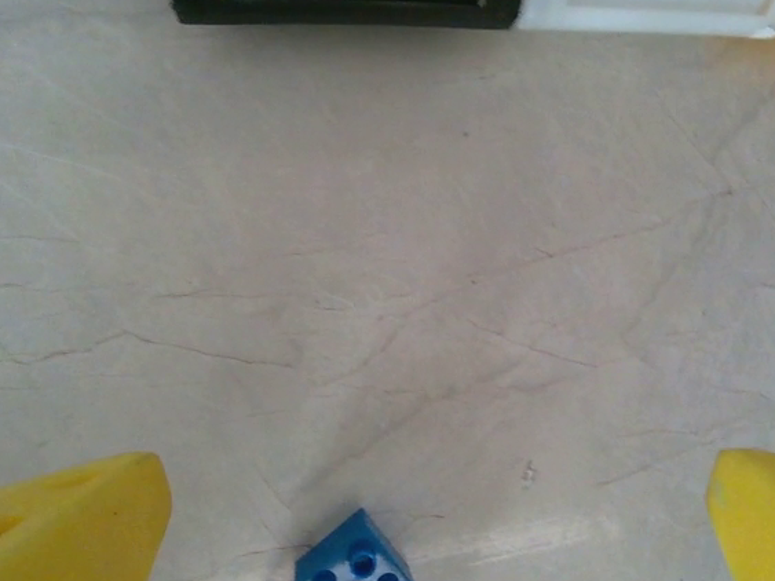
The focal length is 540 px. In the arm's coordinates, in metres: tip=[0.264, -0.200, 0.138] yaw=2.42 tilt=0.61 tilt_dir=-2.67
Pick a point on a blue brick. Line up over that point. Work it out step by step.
Blue brick: at (355, 578)
Where the gripper would land: (357, 400)
Offset right in the image ≈ -0.003 m
Offset up in the image ≈ -0.057 m
Image right, in the arm's axes = (cos(yaw), sin(yaw)) = (cos(2.42), sin(2.42)) = (-0.751, 0.661)
Image up, in the arm's axes = (-sin(yaw), cos(yaw)) = (-0.661, -0.751)
Move = offset right · image right + offset up · image up = -0.003 · (-0.751, 0.661) + (-0.057) · (-0.661, -0.751) = (0.040, 0.041) m
Target = tip + move = (0.264, -0.200) + (0.040, 0.041) = (0.304, -0.159) m
Length of the move = √(0.040² + 0.041²) = 0.057 m
Lined up already (within 0.02 m)? 0.057 ≥ 0.02, so no
